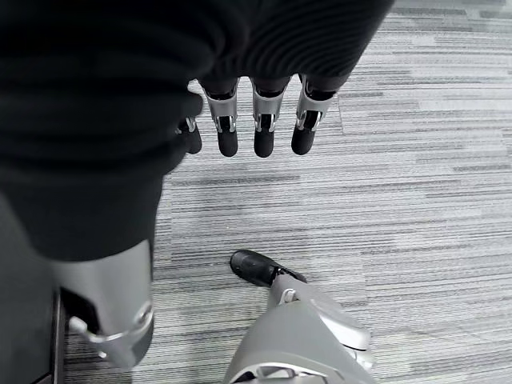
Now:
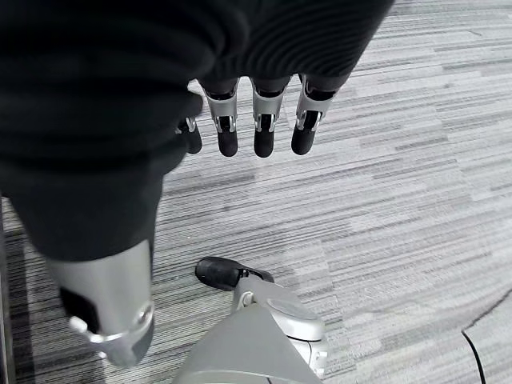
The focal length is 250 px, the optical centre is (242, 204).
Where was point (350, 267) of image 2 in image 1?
[388, 285]
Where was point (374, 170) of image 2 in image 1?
[428, 188]
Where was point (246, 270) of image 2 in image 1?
[281, 268]
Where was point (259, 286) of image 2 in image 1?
[299, 286]
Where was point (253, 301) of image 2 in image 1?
[295, 298]
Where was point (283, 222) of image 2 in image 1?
[323, 227]
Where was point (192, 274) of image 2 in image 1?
[226, 263]
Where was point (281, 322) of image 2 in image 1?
[328, 323]
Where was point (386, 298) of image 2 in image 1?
[421, 323]
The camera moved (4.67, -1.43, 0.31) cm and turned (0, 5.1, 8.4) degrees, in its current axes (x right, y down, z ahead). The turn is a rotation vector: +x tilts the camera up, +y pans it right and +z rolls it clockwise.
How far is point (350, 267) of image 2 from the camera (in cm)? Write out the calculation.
Match in image 1: (388, 285)
Lens distortion: small
With the camera's turn undone = (388, 285) rotated by (0, -5.1, -8.4) degrees = (369, 262)
Shift in x = 369 - 350 = 19 px
Pixels from centre = 369 - 242 = 127 px
Depth = (focal length * move right - pixels from centre * move ahead) / shift = (250 * 4.67 - 127 * 0.31) / 19 = (1167.5 - 39.37) / 19 = 1128.13 / 19 = 59.4 cm
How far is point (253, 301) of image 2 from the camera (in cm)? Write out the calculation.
Match in image 1: (295, 298)
Lens distortion: small
With the camera's turn undone = (295, 298) rotated by (0, -5.1, -8.4) degrees = (285, 289)
Shift in x = 285 - 253 = 32 px
Pixels from centre = 285 - 242 = 43 px
Depth = (focal length * move right - pixels from centre * move ahead) / shift = (250 * 4.67 - 43 * 0.31) / 32 = (1167.5 - 13.33) / 32 = 1154.17 / 32 = 36.1 cm
